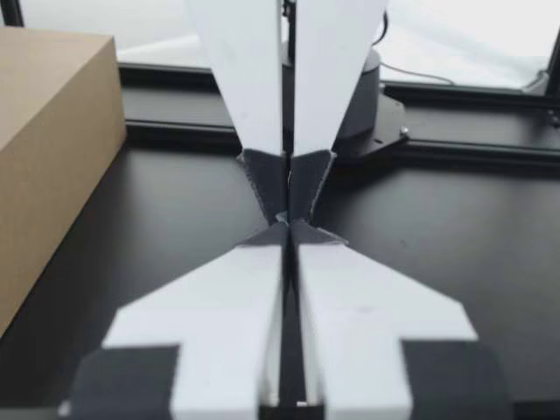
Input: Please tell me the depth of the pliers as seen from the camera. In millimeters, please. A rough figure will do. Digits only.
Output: not found
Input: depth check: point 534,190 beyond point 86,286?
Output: yes
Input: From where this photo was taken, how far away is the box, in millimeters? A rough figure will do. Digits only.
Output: 445
